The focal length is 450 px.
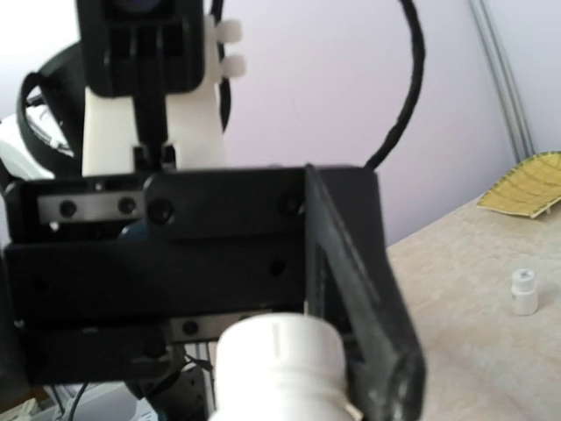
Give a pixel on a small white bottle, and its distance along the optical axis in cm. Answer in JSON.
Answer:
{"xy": [277, 367], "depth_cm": 8.7}

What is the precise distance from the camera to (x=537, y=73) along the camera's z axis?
73.9 cm

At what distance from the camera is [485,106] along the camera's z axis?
0.84 m

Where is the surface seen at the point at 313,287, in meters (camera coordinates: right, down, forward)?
(0.011, 0.023, 0.133)

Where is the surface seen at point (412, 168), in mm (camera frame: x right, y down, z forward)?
(260, -80, 830)

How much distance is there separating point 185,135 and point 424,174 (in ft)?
2.50

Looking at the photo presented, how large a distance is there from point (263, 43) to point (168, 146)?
624 mm

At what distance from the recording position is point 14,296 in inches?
5.15

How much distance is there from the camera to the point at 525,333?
0.46 m

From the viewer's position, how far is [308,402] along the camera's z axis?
82 mm

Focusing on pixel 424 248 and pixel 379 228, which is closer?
pixel 379 228

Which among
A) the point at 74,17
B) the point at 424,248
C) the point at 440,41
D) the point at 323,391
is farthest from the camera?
the point at 440,41

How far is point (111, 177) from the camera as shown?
5.80 inches

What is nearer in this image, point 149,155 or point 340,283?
point 340,283

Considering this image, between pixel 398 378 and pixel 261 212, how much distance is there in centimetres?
7.4

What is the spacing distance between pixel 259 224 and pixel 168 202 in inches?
1.12

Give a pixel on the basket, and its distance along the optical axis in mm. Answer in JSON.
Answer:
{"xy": [526, 184], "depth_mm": 739}

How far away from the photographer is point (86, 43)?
0.376 ft

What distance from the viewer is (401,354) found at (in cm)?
7.4
